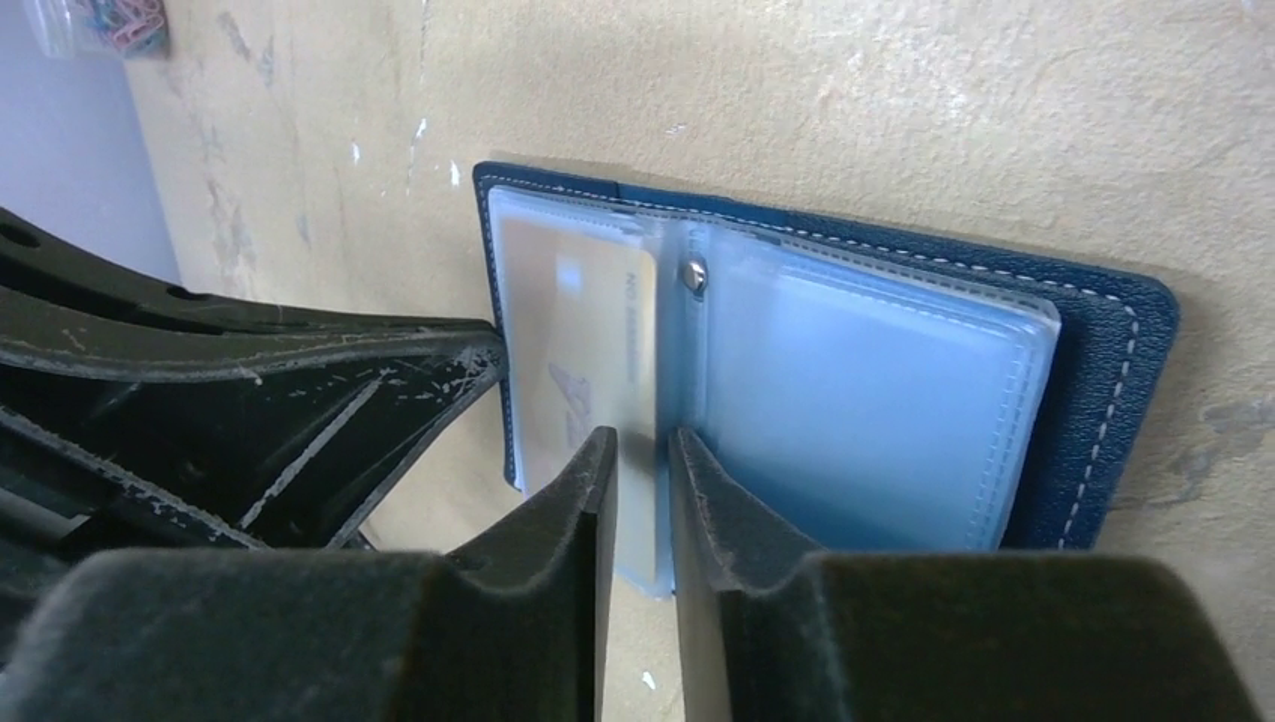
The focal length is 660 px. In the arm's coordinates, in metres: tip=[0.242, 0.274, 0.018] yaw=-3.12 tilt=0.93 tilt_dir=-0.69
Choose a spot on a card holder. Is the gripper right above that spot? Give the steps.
Card holder: at (847, 357)
Spot straight below the gripper: (676, 424)
Error right in the picture ≈ 0.047 m
Error up in the picture ≈ 0.031 m
Picture right, in the arm's axes = (cos(yaw), sin(yaw)) = (cos(-3.12), sin(-3.12)) = (-1.000, -0.022)
Picture up, in the arm's axes = (-sin(yaw), cos(yaw)) = (0.022, -1.000)
Move = error right × picture right + error up × picture up = 0.047 × (-1.000, -0.022) + 0.031 × (0.022, -1.000) = (-0.046, -0.032) m
Target = tip + move = (0.242, 0.274) + (-0.046, -0.032) = (0.196, 0.242) m
Distance to move = √((-0.046)² + (-0.032)²) = 0.056 m
Lined up (within 0.02 m)? 0.056 ≥ 0.02, so no
